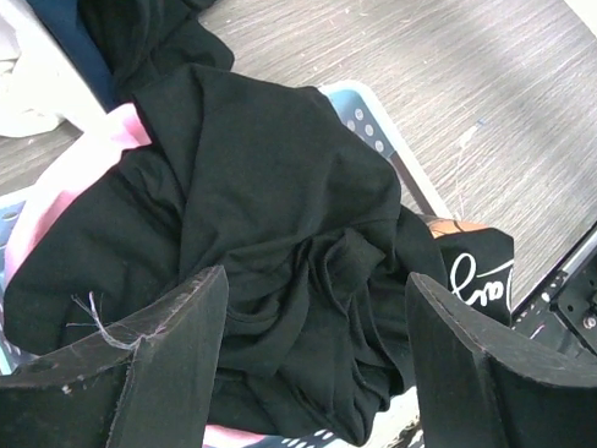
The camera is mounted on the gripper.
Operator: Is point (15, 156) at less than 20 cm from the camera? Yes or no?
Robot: No
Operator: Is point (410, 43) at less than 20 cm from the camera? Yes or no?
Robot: No
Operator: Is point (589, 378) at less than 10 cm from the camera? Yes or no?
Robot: Yes
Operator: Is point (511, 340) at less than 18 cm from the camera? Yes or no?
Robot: Yes
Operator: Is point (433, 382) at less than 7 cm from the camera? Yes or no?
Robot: No
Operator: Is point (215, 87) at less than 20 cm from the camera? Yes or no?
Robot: No
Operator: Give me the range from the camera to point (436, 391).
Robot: Around 10.9 cm.
